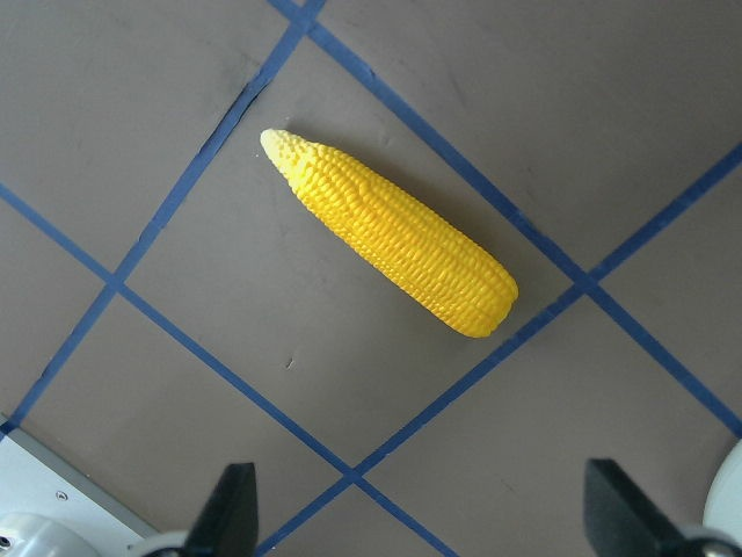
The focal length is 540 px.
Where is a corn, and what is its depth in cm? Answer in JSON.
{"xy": [392, 231], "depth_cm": 31.1}
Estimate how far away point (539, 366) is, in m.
0.376
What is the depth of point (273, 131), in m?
0.317
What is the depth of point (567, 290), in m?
0.353
